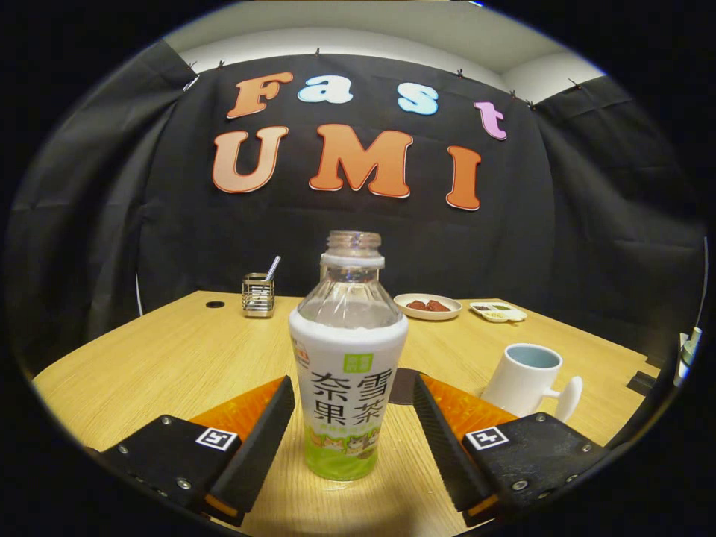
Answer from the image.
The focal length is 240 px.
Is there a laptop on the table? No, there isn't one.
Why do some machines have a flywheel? A flywheel stores energy as it spins, which helps keep the machine's speed steady.
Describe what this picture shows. Two black and orange gripper jaws sit on either side of an open plastic bottle on a wooden table, with a mug, dishes and a wire basket around it and colourful letters on a black curtain behind.
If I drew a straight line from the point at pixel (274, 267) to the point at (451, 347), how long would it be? about 438 millimetres
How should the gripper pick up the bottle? Close the jaws gently around the sides of its body and keep it upright, so the thin plastic isn't crushed and nothing inside can spill.
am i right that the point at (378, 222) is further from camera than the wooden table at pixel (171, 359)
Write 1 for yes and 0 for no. 1
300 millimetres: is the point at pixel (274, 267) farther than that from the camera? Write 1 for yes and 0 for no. 1
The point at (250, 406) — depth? about 100 millimetres
